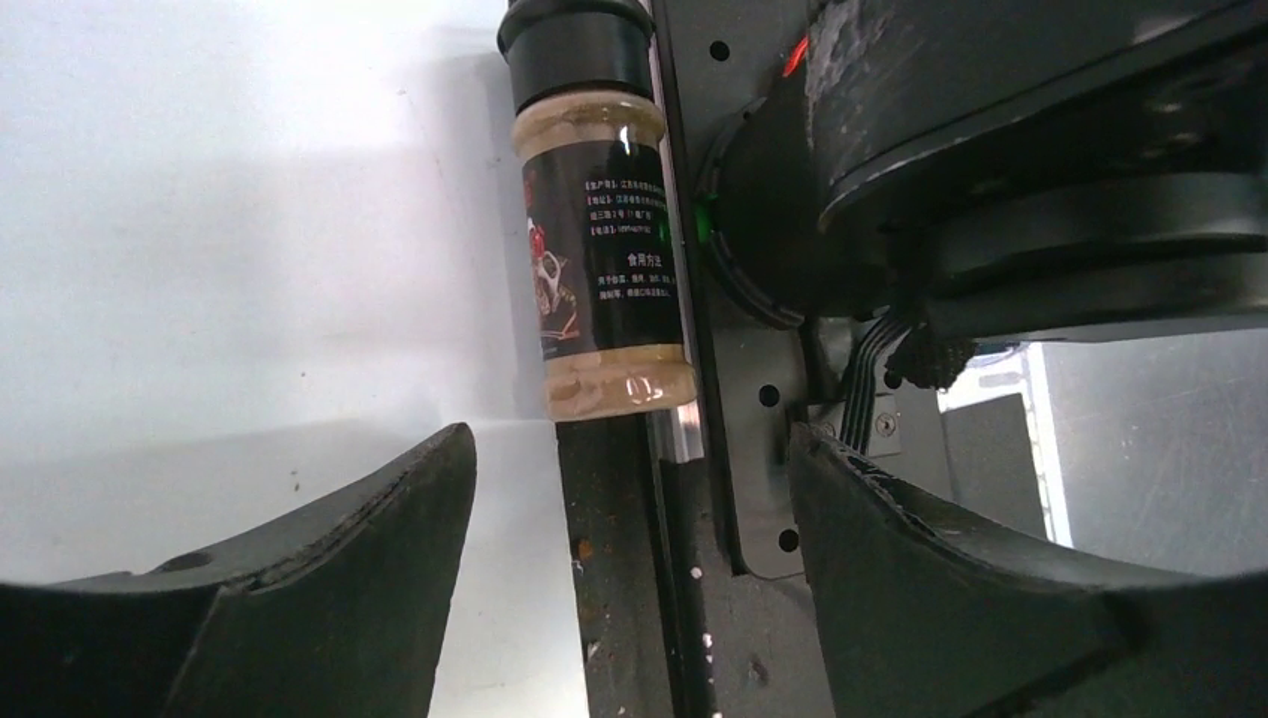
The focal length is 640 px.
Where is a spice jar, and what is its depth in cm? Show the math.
Location: (588, 133)
Opposite edges: (527, 213), (664, 195)
Size in the image = sqrt((664 - 527)^2 + (213 - 195)^2) = 138 px
Real size: about 3.4 cm
Depth = focal length * real size / size in the image = 640 * 3.4 / 138 = 15.8 cm
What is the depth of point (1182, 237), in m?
0.064
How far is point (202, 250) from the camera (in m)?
0.158
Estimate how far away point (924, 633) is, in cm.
7.9
